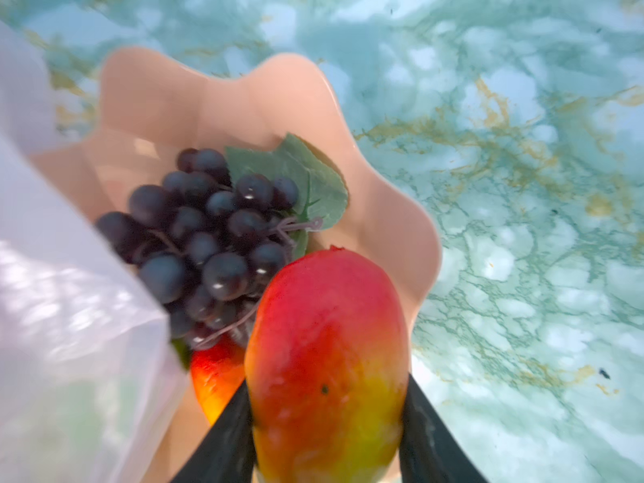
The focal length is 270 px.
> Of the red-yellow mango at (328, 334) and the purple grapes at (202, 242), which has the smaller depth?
The red-yellow mango.
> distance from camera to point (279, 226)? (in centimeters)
13.0 cm.
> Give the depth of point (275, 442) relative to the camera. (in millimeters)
68 mm.
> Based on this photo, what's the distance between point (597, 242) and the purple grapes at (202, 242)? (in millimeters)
235 mm.
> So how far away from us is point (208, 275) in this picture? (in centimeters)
10.8 cm.
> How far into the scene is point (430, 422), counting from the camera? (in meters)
0.067 m.
